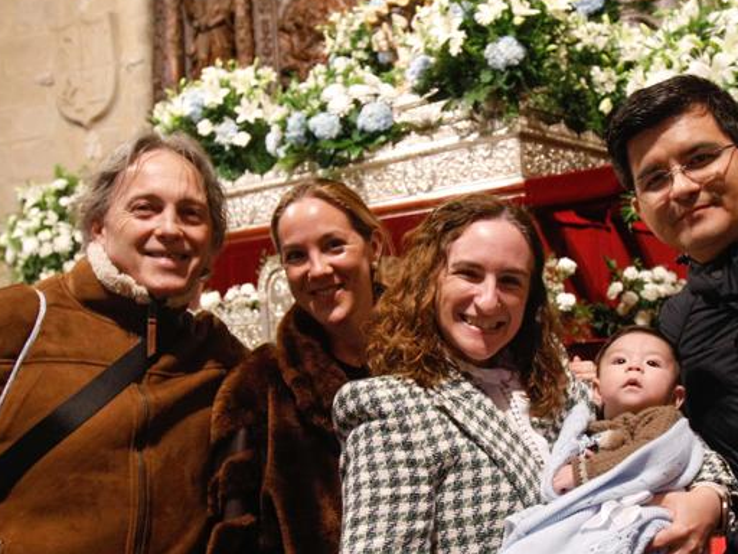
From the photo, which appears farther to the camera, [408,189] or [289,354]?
[408,189]

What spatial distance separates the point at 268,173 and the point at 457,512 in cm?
276

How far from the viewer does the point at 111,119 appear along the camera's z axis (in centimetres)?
897

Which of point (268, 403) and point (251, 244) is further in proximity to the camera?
point (251, 244)

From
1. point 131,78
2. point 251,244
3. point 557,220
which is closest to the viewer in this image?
point 557,220

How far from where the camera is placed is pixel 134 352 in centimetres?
165

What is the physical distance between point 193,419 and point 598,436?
784mm

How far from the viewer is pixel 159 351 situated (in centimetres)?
171

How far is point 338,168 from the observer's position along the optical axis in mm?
3482

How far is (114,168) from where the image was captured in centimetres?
180

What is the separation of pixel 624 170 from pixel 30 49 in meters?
8.92

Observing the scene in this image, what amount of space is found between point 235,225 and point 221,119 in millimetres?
498

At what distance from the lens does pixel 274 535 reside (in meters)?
1.58

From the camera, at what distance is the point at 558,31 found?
3.22 meters

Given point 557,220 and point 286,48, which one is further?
point 286,48

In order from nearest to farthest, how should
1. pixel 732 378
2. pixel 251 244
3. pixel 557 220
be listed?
pixel 732 378 → pixel 557 220 → pixel 251 244

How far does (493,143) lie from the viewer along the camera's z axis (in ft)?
10.1

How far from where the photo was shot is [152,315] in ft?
5.59

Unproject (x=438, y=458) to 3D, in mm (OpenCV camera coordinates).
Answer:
(113, 291, 1330)

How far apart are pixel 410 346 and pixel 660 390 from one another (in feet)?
2.06

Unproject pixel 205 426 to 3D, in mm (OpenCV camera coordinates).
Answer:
(-318, 299, 1691)

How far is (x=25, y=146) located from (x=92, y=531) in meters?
8.43

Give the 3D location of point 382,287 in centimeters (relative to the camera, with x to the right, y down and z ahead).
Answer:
(3, 3, 181)
